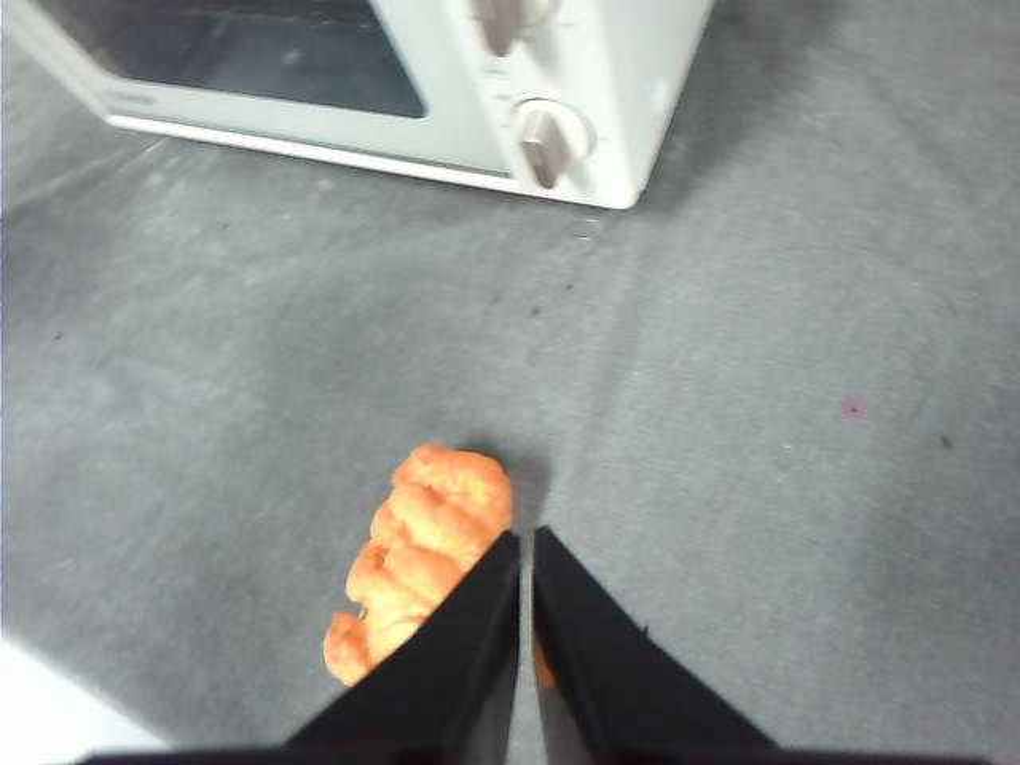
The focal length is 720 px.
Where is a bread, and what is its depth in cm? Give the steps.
Position in the image: (418, 558)
Edge pixels: (323, 640), (490, 456)
Apparent span = √((490 − 323)² + (640 − 456)²) = 248 px
Actual span ≈ 10.1 cm
Depth = focal length × actual span ÷ apparent span = 720 × 10.1 ÷ 248 = 29.3 cm
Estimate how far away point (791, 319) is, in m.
0.34
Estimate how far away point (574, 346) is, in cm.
35.9
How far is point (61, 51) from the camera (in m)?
0.41
